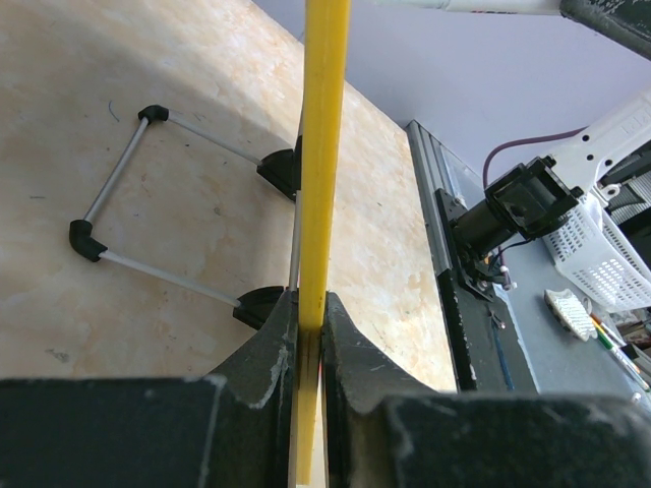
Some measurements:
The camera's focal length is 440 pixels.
What's the spatial distance between the surface at (43, 131) and the surface at (513, 128)? Answer: about 0.791 metres
Okay, the surface at (187, 95) versus the surface at (251, 386): which one's closer to the camera? Answer: the surface at (251, 386)
is the surface at (400, 26) more distant from the lens than the surface at (43, 131)
Write 1 for yes and 0 for no. Answer: 1
What's the z-distance of the surface at (513, 128) from the camera? Answer: about 0.831 metres
Where along the depth axis is the surface at (507, 259), counting from the camera? Answer: about 0.699 metres
Please report the distance between the lens and the surface at (593, 282). Answer: about 0.886 metres
Roughly how far is the surface at (187, 95) from the surface at (251, 386) in the actual scene? Answer: about 0.356 metres
Could you work out the distance between the surface at (400, 26) and the surface at (507, 259)? Answer: about 0.413 metres
